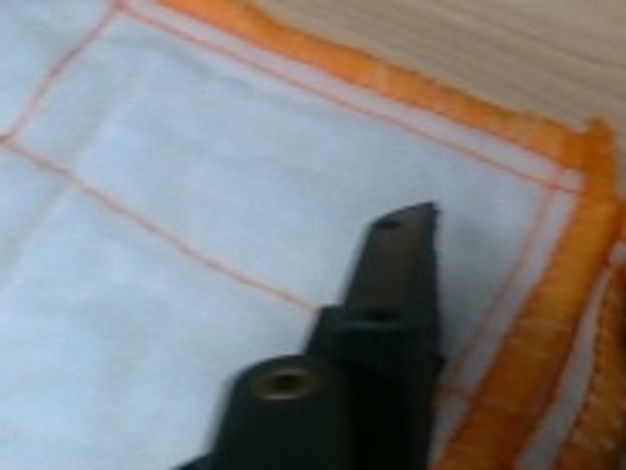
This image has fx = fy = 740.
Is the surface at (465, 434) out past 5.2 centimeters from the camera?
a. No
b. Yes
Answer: b
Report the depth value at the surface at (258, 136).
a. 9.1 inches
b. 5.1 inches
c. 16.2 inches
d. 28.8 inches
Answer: b
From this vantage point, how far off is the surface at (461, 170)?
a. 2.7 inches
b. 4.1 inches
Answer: b
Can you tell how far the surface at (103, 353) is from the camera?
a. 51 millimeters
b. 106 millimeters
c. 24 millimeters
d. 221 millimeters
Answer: b
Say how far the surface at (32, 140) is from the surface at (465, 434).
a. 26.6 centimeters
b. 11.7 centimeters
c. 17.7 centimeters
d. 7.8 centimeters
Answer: d
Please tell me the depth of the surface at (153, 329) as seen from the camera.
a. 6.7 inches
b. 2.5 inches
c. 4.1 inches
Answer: c
